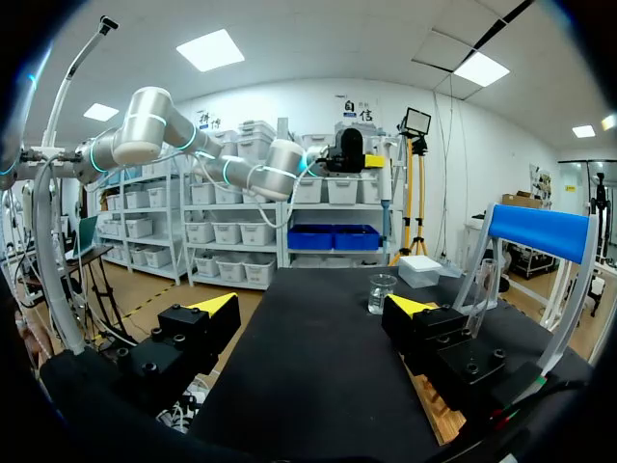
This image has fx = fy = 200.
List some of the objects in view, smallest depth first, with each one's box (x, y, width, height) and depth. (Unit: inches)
- glass beaker: [368, 274, 29, 40], 16.1 in
- white storage bin: [398, 256, 44, 32], 21.0 in
- white storage bin: [327, 177, 32, 27], 68.9 in
- white storage bin: [294, 177, 29, 27], 70.9 in
- blue plastic bin: [334, 225, 46, 26], 71.0 in
- white storage bin: [237, 133, 36, 28], 71.8 in
- blue plastic bin: [287, 225, 47, 25], 72.8 in
- white storage bin: [239, 221, 36, 25], 76.3 in
- white storage bin: [215, 183, 28, 21], 77.1 in
- white storage bin: [191, 182, 25, 22], 77.6 in
- white storage bin: [186, 222, 28, 22], 77.8 in
- white storage bin: [212, 222, 29, 22], 77.9 in
- white storage bin: [243, 256, 33, 29], 78.2 in
- white storage bin: [215, 256, 30, 27], 78.8 in
- white storage bin: [194, 254, 25, 24], 82.1 in
- white storage bin: [144, 248, 28, 20], 85.5 in

